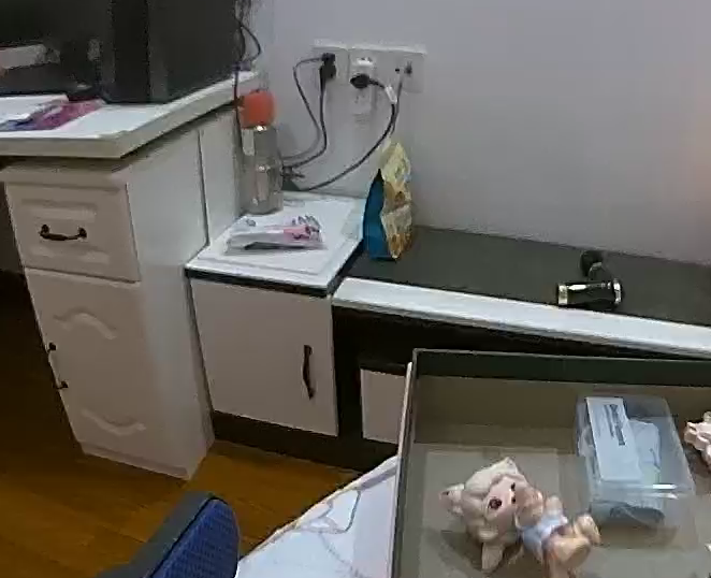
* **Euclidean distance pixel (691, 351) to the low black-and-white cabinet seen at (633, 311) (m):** 0.15
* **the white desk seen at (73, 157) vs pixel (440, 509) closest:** pixel (440, 509)
